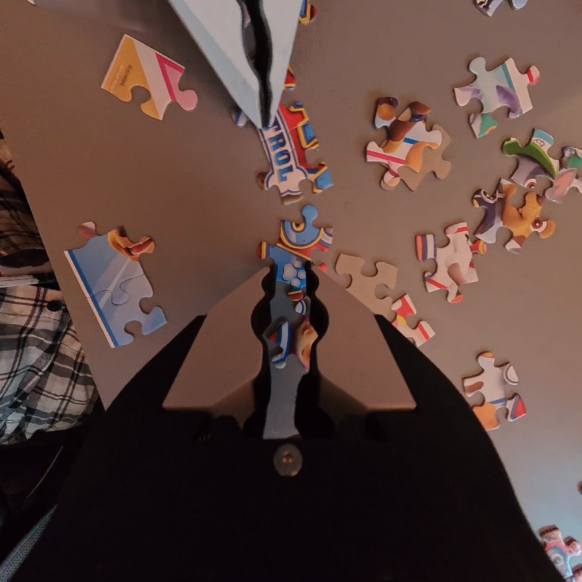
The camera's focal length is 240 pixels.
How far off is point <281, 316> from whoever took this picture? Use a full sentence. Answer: The camera sees point <281, 316> at a depth of 159 millimeters.
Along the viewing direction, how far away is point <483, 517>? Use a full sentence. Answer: Point <483, 517> lies at roughly 42 millimeters from the camera.
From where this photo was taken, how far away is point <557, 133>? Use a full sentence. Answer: In camera coordinates, point <557, 133> has a depth of 153 millimeters.
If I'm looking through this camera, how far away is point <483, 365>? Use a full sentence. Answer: Point <483, 365> has a depth from the camera of 164 millimeters.
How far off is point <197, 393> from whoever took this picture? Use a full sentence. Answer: The z-distance from the camera to point <197, 393> is 66 millimeters.
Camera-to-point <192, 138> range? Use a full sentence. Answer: The image puts point <192, 138> at a depth of 148 millimeters.
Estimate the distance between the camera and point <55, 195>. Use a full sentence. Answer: The distance between the lens and point <55, 195> is 148 millimeters.
